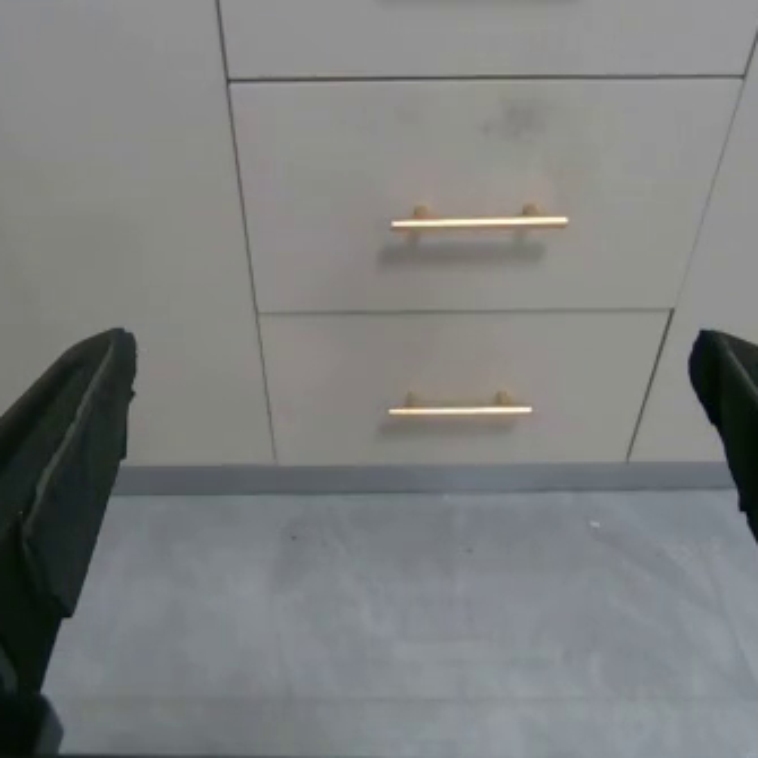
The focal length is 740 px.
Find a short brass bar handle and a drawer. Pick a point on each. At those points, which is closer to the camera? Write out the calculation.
Short brass bar handle: pixel (535, 220), depth ≈ 66.2 cm
Drawer: pixel (564, 360), depth ≈ 78.8 cm
Compare the depths: 66.2 < 78.8
Answer: short brass bar handle
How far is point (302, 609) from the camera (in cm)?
79.2
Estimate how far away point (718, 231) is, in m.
0.683
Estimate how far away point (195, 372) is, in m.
0.796
